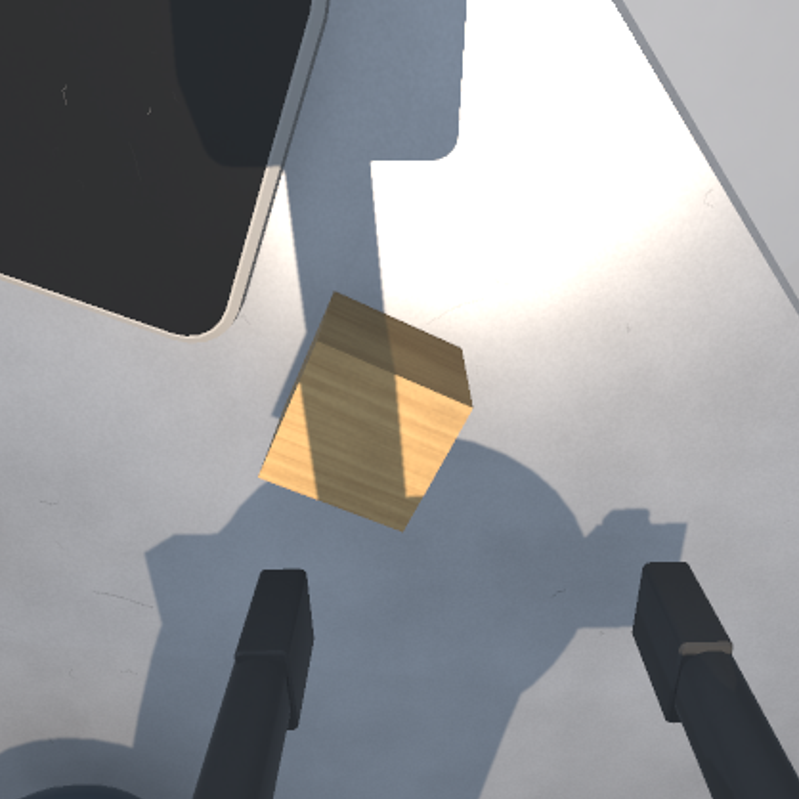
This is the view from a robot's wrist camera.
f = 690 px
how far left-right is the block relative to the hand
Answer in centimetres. Left by 1.9cm
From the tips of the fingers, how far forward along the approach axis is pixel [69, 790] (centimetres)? About 0.7cm
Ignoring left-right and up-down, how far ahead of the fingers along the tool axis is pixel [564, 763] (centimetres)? About 2.1cm
